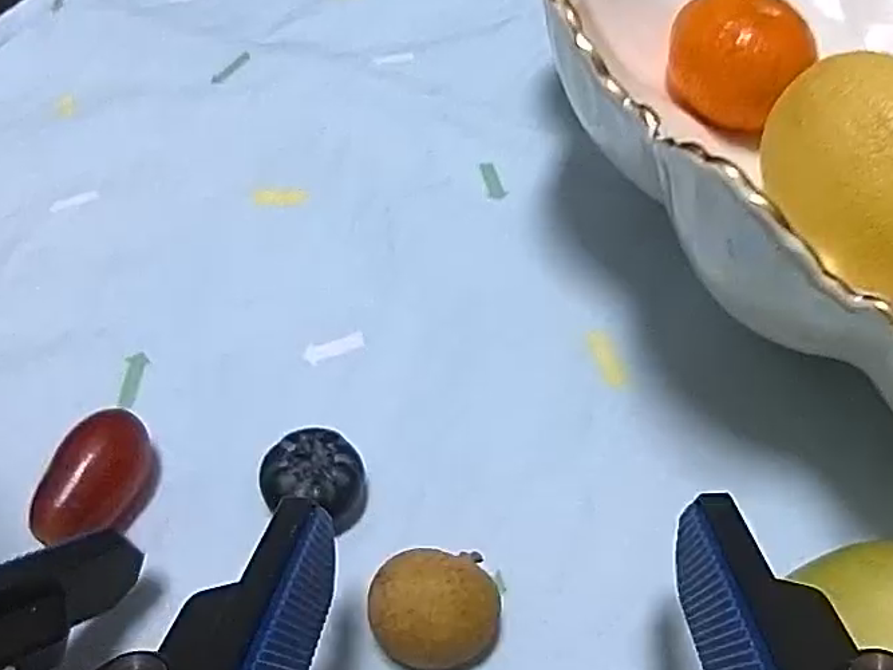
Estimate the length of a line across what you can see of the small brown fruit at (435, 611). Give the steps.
Real span ~ 2.3 cm
Endpoints: (367, 611), (500, 611)
Apparent span = 500 - 367 = 133 px
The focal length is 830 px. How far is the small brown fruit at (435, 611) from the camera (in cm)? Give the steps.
Distance = focal length * real span / apparent span = 830 * 2.3 / 133 = 14.4 cm
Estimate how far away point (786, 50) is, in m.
0.215
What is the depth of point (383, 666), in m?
0.140
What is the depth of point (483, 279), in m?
0.205
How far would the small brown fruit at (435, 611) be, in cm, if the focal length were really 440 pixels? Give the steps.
Distance = focal length * real span / apparent span = 440 * 2.3 / 133 = 7.6 cm
